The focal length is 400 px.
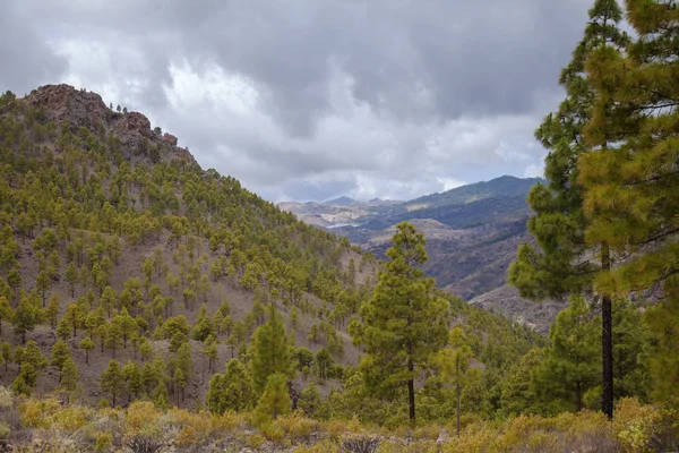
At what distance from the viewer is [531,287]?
12.6m

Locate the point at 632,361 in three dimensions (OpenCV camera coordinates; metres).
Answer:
(13.41, 6.20, 18.56)

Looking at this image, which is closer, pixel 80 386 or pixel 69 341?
pixel 80 386

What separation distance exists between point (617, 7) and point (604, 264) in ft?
25.1

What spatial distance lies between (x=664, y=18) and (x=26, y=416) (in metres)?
15.2

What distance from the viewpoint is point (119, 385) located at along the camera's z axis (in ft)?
185

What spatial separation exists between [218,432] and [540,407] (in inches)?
755

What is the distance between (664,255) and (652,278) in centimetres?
43

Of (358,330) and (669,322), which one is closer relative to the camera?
(669,322)

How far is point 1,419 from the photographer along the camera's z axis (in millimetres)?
9117

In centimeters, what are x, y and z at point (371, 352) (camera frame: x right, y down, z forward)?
(165, 647, 2075)

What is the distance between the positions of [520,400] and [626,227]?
29.1 m

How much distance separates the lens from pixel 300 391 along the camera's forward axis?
67.6 m

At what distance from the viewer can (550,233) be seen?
11.9 metres

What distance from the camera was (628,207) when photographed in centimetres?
623

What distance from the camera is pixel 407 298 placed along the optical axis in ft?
66.5

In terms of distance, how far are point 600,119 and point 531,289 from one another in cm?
671

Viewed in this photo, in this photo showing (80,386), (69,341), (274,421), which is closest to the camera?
(274,421)

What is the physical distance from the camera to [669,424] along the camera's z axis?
6.98 metres

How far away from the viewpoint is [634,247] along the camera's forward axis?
6902mm

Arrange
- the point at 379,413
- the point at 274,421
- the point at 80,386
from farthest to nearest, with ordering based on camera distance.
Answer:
the point at 80,386 > the point at 379,413 > the point at 274,421

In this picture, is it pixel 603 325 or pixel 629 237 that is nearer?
pixel 629 237

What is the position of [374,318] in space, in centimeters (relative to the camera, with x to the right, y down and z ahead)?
(177, 473, 2077)
